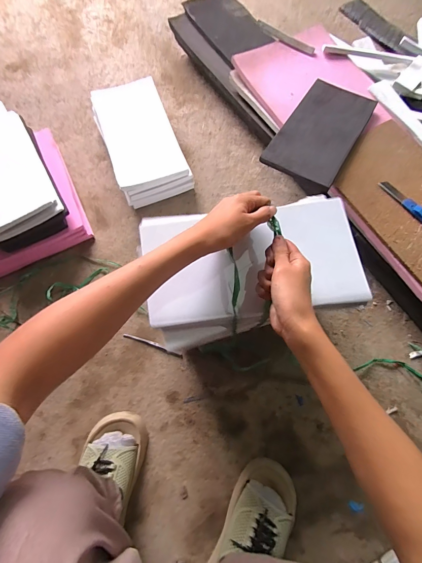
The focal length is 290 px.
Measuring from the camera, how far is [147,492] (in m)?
0.51

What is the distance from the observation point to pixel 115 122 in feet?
2.12

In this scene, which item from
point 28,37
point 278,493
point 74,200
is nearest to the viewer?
point 278,493

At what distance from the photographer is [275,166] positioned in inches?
23.59

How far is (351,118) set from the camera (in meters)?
0.62

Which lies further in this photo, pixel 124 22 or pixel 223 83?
pixel 124 22

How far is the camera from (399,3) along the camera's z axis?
894 millimetres

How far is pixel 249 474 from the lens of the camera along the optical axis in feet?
1.63

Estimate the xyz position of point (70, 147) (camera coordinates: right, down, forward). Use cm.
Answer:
(-36.0, -34.3, 73.8)

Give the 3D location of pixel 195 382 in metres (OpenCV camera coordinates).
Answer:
(-0.032, 0.199, 0.568)

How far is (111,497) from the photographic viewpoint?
1.388ft

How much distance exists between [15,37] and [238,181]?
33.28 inches

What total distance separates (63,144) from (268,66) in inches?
21.54

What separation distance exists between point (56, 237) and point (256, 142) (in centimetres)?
53.1

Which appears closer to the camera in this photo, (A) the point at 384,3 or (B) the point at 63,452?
(B) the point at 63,452

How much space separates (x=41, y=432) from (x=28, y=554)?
42.9cm

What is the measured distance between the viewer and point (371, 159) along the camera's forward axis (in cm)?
62.1

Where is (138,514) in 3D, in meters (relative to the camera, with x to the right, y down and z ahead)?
(-0.126, 0.403, 0.497)

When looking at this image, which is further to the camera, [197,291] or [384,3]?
[384,3]

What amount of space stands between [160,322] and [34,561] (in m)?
0.23

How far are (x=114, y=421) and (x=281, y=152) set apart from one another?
2.013 feet

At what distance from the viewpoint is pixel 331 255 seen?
0.39 metres

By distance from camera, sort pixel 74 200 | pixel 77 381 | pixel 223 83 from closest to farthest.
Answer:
pixel 77 381 → pixel 74 200 → pixel 223 83
